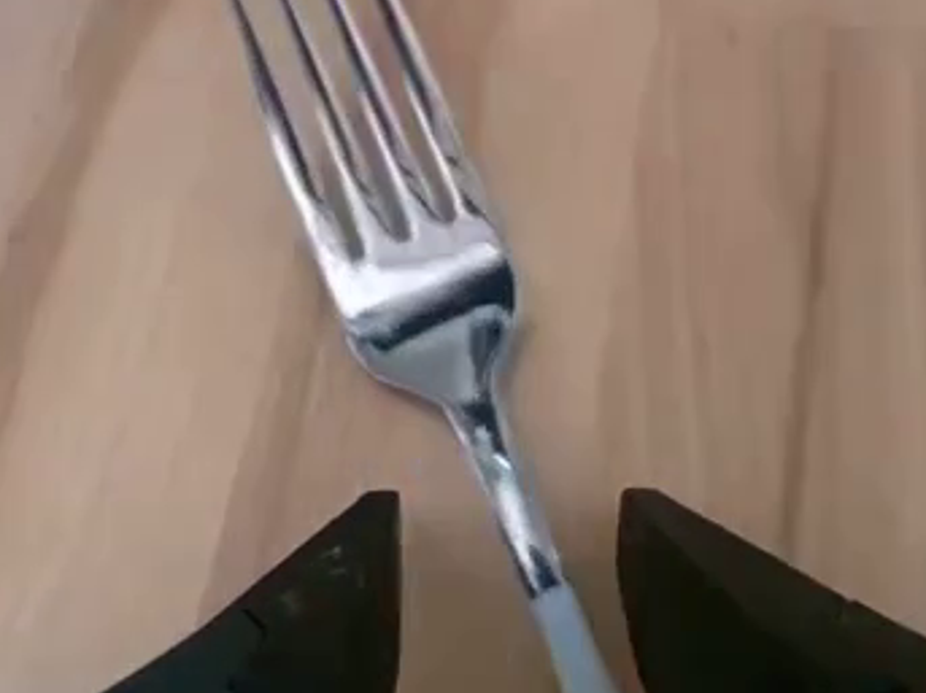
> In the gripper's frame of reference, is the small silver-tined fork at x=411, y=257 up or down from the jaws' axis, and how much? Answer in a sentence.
In the wrist view, the vertical jog that puts the tool tip in line with the small silver-tined fork at x=411, y=257 is 3.2 centimeters up.
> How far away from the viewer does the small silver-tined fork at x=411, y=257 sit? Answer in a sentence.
Seen from the camera, the small silver-tined fork at x=411, y=257 lies at a depth of 12.1 centimeters.
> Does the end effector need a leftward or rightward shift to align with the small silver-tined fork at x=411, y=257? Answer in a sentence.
With the gripper as reference, the small silver-tined fork at x=411, y=257 sits to the left.
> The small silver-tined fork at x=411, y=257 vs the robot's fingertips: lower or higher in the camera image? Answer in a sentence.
The small silver-tined fork at x=411, y=257 is higher in the camera image.
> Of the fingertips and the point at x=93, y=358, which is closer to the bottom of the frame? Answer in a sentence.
The fingertips are nearer the bottom of the frame than the point at x=93, y=358.
